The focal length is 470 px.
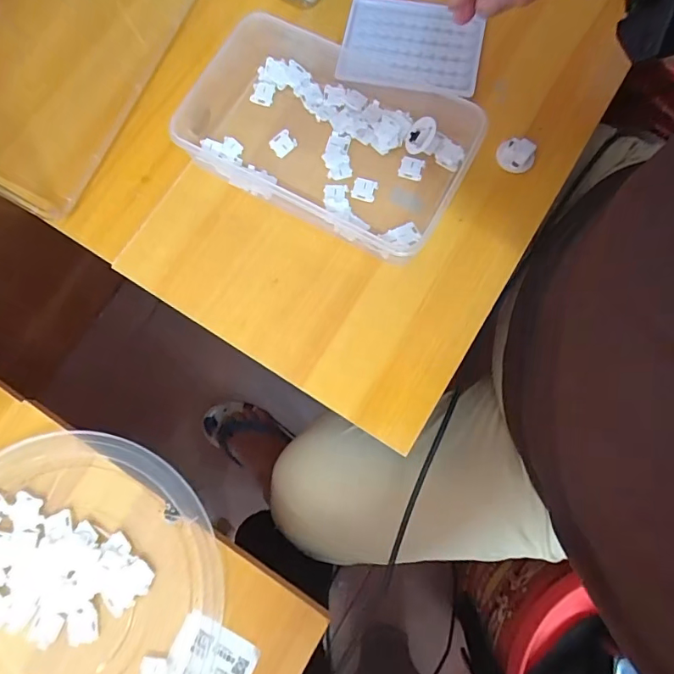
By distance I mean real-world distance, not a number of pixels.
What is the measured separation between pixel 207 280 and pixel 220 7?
11.11 inches

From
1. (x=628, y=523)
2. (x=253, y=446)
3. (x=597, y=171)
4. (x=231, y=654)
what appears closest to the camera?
(x=628, y=523)

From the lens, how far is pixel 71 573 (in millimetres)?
359

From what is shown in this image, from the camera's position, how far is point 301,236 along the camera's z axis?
406 millimetres

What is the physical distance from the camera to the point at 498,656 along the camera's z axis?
535 millimetres

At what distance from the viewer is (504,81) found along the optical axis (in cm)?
43.8

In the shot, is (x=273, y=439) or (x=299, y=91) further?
(x=273, y=439)

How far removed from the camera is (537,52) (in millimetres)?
422

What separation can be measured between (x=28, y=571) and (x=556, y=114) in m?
0.574

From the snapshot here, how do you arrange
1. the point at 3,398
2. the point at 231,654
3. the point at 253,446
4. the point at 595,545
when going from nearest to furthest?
the point at 595,545 → the point at 231,654 → the point at 3,398 → the point at 253,446

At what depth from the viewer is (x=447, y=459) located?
46.1 centimetres

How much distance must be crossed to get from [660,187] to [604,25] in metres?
0.292

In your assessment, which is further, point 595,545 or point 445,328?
point 445,328

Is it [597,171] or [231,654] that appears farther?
[597,171]

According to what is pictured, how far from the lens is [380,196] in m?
0.406

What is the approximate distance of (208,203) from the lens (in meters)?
0.421

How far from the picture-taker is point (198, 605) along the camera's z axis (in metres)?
0.360

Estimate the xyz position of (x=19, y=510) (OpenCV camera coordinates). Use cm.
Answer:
(-24.0, 13.0, 37.1)

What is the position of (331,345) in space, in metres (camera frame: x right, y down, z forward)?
(-0.005, 0.006, 0.391)

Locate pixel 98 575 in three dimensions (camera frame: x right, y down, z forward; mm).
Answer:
(-173, 171, 358)

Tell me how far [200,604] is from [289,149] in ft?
1.223

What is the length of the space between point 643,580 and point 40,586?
0.390 m
